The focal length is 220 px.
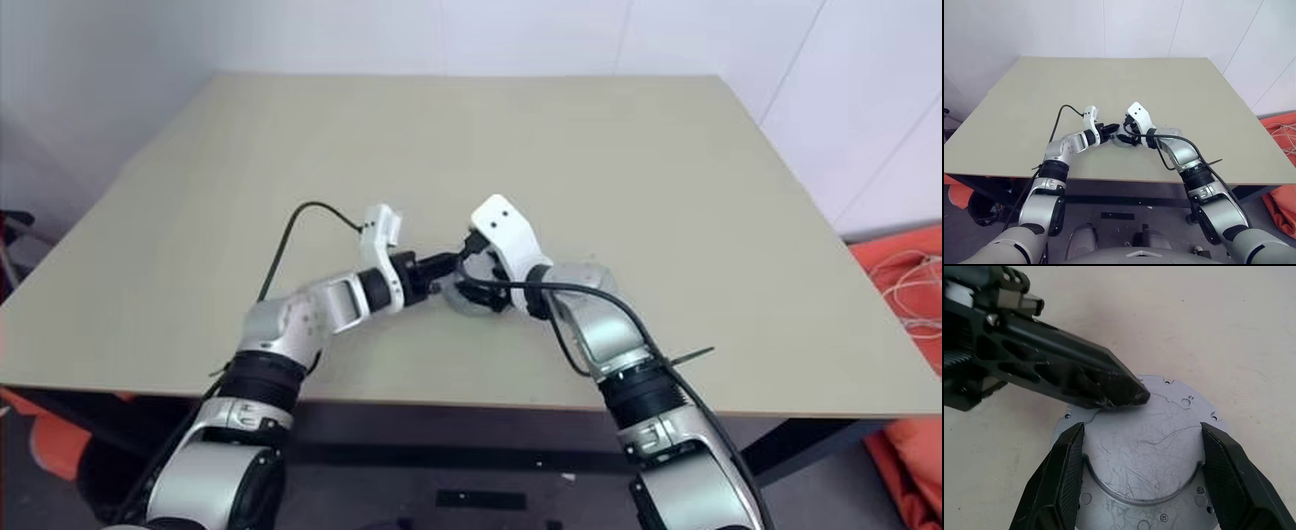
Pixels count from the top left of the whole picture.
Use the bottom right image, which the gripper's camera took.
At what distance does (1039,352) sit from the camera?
0.281 ft

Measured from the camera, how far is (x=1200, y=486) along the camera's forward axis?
0.294 ft

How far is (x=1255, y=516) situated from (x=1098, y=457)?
2.32 inches

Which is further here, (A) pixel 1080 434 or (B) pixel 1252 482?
(A) pixel 1080 434

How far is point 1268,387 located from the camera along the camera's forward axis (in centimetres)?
15.3

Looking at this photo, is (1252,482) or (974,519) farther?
(974,519)

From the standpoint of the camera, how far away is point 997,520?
0.112m

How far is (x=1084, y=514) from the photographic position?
85 millimetres

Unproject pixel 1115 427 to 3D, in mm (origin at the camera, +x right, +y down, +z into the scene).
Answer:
(-1, 15, 102)

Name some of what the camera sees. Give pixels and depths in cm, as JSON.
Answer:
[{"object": "lid", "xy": [1164, 455], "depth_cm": 9.4}]

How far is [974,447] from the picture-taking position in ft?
0.431

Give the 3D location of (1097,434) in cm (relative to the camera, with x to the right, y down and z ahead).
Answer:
(-0.9, 1.8, 10.1)

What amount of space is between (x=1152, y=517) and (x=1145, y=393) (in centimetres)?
5.1

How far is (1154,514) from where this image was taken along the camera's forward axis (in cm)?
8.3

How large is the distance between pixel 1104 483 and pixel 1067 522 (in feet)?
0.078

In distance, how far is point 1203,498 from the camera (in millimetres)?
87

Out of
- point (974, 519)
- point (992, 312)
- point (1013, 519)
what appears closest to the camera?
point (1013, 519)

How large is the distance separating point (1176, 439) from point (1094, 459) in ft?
0.123
